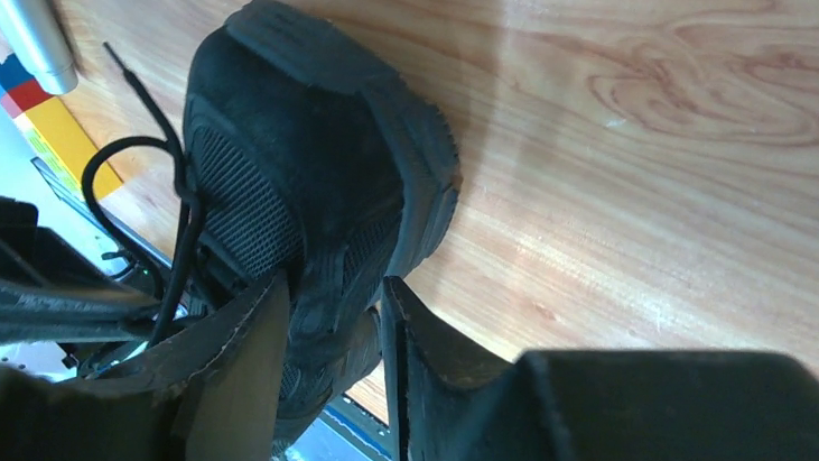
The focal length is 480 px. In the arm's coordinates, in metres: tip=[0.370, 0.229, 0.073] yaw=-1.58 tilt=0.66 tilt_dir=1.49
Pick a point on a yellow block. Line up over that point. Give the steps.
Yellow block: pixel (52, 131)
Where the gripper would land: (333, 279)
Offset right in the picture: about -0.366 m
Offset up in the picture: about -0.131 m, after correcting for the viewing angle (in raw pixels, the point is above the landing spot)
Picture right, in the arm's axes = (cos(yaw), sin(yaw)) = (cos(-1.58), sin(-1.58)) = (-0.009, -1.000)
Picture up, in the arm's axes = (-sin(yaw), cos(yaw)) = (1.000, -0.009)
Move = offset right * picture right + offset up * picture up = -0.366 * (-0.009, -1.000) + (-0.131) * (1.000, -0.009) = (-0.128, 0.367) m
Goal = tip + move = (0.370, 0.229) + (-0.128, 0.367) = (0.242, 0.596) m
Distance to move = sqrt((-0.128)^2 + 0.367^2) = 0.389 m
Lined up before moving (within 0.02 m)? 0.389 >= 0.02, so no
